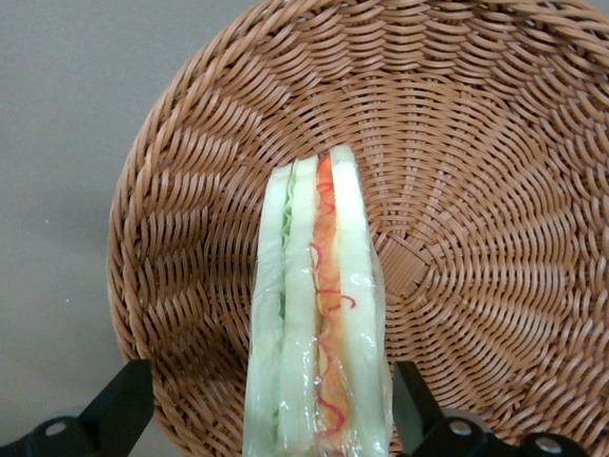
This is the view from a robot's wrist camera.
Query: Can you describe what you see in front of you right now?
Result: I see a sandwich in clear plastic wrapping, with white bread, a strip of green and an orange-red filling. It is over a brown woven basket that sits on a plain grey surface. The two black fingers of my gripper show at the bottom corners of the view.
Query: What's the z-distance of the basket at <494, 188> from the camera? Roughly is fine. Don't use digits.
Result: two hundred twenty-seven millimetres
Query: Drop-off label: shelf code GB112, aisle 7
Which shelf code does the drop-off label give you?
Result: The shelf code on the label is GB112.
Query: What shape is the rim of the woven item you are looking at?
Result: Round
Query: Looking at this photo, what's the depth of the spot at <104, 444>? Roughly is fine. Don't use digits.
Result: one hundred twelve millimetres
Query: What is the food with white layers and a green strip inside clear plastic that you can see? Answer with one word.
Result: Sandwich
